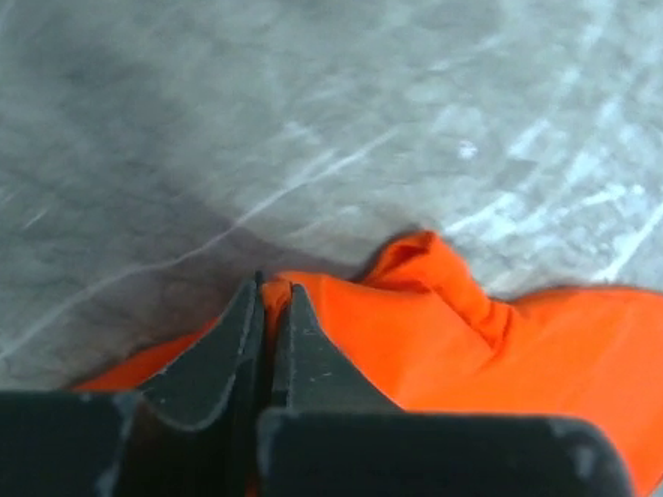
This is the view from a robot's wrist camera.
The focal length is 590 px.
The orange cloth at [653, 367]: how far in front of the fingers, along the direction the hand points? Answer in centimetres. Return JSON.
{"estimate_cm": 9}
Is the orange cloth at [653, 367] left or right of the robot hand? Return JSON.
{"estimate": "right"}
